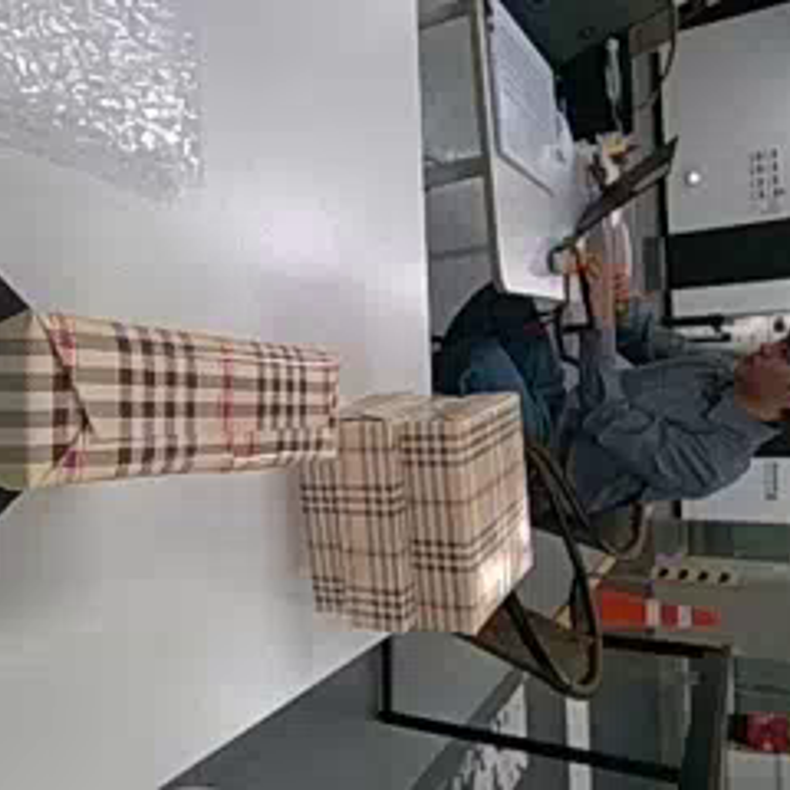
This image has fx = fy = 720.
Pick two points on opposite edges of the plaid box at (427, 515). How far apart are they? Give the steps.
True size: about 12.8 cm
Endpoints: (307, 515), (528, 515)
Apparent size = 528 - 307 = 221 px
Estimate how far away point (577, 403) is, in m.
1.766
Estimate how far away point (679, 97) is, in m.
9.722
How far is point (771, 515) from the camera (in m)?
9.401
